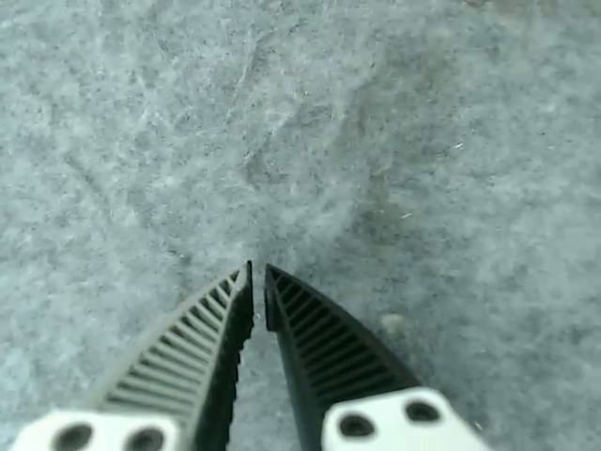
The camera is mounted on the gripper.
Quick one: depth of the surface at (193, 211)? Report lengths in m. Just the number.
0.148

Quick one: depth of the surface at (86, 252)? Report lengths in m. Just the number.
0.149

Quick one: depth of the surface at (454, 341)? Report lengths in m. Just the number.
0.135

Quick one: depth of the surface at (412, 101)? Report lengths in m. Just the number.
0.151

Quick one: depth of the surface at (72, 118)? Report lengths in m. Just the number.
0.158

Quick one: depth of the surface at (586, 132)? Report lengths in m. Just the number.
0.144

